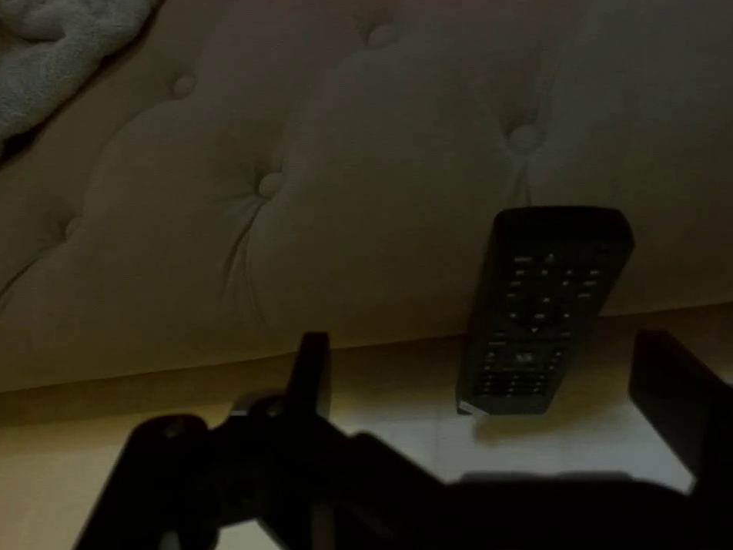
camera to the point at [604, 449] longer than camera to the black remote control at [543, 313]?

Yes.

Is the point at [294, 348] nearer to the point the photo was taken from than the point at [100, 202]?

Yes.

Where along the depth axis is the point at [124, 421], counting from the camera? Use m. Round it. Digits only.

0.46

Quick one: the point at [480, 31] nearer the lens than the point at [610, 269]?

No.

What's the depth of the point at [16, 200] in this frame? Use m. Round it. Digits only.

0.43

